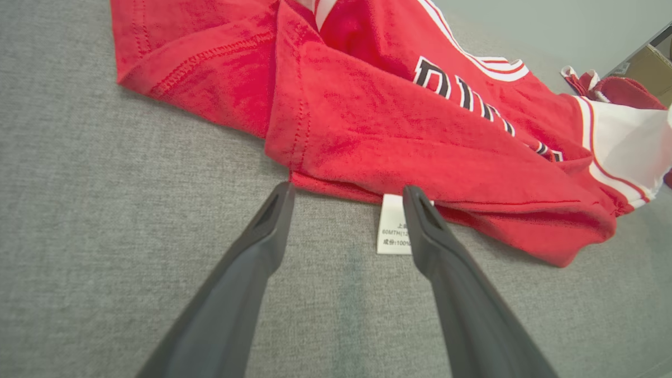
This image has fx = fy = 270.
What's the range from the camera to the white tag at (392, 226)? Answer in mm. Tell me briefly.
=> The distance from the camera to the white tag at (392, 226) is 134 millimeters.
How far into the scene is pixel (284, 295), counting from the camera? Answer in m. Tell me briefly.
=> Pixel (284, 295) sits 0.110 meters from the camera.
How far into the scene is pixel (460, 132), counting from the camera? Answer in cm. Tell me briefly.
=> From where the picture was taken, pixel (460, 132) is about 14.0 centimeters away.
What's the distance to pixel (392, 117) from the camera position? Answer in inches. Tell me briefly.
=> In camera coordinates, pixel (392, 117) has a depth of 5.3 inches.
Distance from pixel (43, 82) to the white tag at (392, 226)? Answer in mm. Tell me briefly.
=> A string stretched from the white tag at (392, 226) to pixel (43, 82) would measure 170 millimeters.
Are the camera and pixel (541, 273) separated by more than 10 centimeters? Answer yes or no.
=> yes
